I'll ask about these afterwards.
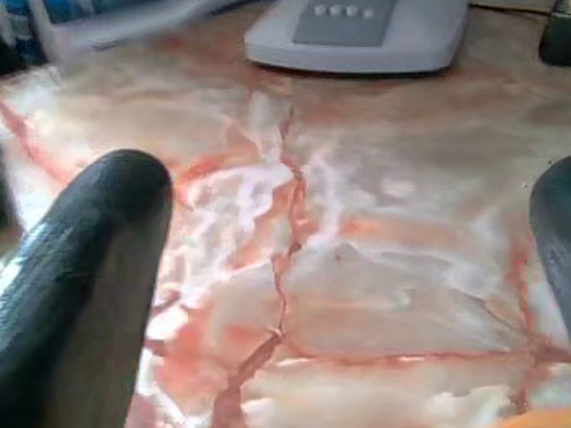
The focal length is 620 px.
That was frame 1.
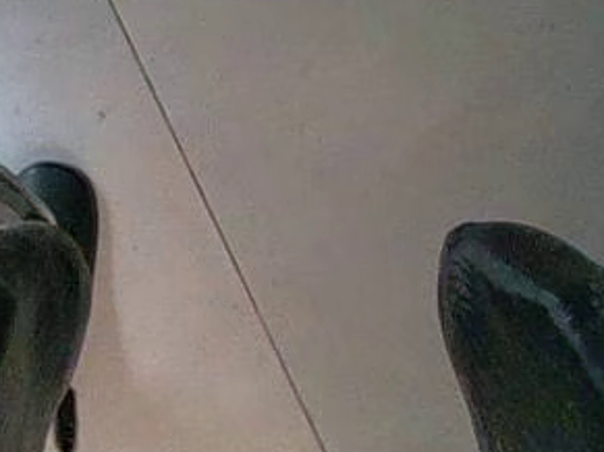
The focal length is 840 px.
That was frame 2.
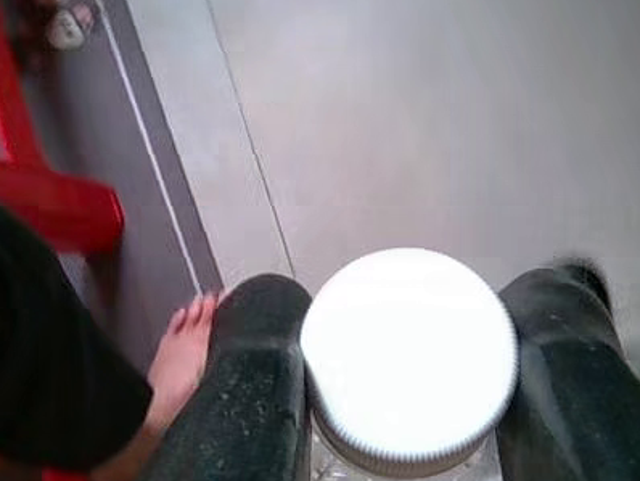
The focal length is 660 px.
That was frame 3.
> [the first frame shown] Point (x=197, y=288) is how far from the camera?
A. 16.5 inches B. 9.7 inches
A
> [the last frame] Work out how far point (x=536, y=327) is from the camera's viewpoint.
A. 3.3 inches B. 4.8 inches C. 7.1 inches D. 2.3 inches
A
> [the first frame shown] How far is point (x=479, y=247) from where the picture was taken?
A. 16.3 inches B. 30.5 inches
A
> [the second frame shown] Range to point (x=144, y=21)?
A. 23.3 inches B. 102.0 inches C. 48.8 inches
A
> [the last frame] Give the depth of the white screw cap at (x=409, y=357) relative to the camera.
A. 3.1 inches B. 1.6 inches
A
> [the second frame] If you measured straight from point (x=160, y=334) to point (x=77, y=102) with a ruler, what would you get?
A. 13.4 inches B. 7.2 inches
B
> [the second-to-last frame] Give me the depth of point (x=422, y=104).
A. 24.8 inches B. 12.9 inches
A
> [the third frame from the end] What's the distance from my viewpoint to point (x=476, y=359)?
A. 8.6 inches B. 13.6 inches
B
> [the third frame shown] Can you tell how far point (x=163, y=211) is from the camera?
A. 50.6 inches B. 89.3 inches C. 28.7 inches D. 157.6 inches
C
